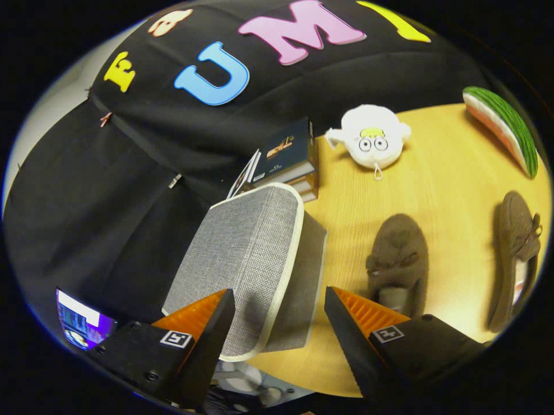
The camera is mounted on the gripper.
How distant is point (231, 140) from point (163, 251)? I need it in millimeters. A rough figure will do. 771 mm
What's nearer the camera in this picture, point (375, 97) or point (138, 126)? point (375, 97)
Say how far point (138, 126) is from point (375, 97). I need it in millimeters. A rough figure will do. 1260 mm
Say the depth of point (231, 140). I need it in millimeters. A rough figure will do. 871 mm
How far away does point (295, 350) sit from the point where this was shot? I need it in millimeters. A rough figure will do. 241 mm
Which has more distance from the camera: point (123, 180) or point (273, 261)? point (123, 180)
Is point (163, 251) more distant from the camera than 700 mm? yes
